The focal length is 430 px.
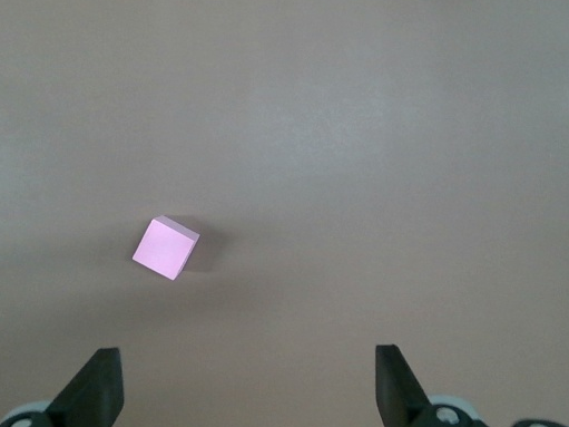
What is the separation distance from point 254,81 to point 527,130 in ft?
1.360

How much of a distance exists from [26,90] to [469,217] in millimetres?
671

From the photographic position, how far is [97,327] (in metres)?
0.631

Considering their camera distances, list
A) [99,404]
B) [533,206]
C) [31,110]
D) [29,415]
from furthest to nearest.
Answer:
[533,206]
[31,110]
[99,404]
[29,415]

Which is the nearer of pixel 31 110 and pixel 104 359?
pixel 104 359

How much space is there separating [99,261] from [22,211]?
13.0cm

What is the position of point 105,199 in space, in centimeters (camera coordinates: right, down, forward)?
(-25.8, -2.1, 61.5)

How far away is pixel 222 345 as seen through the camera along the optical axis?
2.120ft

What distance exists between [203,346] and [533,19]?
0.690 metres

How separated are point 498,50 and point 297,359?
0.548m

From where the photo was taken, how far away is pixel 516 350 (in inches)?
26.63

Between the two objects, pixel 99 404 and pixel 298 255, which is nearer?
pixel 99 404

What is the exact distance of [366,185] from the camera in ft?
2.090

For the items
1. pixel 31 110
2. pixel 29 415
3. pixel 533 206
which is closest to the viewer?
pixel 29 415

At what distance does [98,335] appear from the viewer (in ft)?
2.076

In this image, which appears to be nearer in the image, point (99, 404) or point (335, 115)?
point (99, 404)

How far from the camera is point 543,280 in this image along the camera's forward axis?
2.191ft

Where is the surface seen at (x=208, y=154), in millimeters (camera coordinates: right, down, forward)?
(-109, -86, 618)

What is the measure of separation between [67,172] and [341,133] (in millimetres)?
398

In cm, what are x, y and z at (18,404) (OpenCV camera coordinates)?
(-39.1, 27.9, 63.4)

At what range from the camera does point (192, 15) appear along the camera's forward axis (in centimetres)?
59.8

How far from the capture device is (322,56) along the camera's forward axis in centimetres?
61.5

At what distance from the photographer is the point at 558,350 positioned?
0.681 meters
